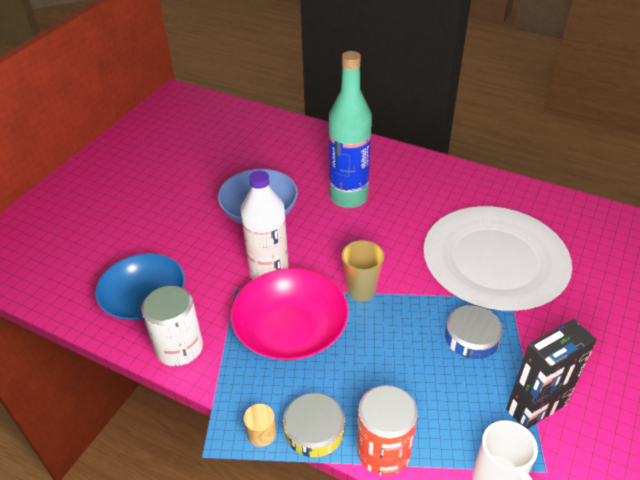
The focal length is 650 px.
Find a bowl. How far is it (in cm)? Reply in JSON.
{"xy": [289, 313], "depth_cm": 105.7}
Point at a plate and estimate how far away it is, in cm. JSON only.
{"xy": [497, 258], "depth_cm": 113.7}
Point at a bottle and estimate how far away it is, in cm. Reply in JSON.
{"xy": [264, 227], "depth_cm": 101.1}
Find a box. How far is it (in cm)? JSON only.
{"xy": [549, 373], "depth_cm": 80.7}
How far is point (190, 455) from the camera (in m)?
1.754
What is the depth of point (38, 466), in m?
1.739
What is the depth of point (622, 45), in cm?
256.5
